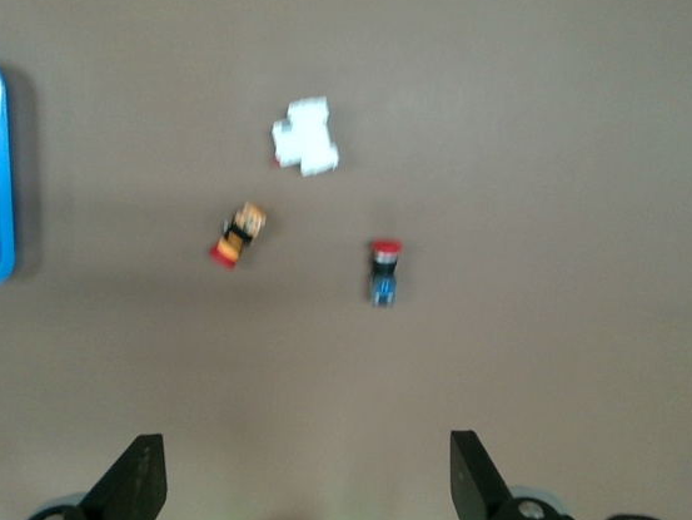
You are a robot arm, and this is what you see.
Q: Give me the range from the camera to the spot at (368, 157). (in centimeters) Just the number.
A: 59.8
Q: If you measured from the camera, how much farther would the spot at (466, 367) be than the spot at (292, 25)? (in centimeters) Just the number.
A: 11.1
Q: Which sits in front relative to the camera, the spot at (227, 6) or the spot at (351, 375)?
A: spot at (227, 6)
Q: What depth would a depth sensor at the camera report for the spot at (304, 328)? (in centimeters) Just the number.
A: 64.7
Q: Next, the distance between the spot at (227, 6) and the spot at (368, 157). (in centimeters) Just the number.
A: 23.6
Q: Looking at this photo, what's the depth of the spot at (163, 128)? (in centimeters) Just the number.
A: 58.0
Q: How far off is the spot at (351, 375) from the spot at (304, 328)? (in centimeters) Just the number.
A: 9.3
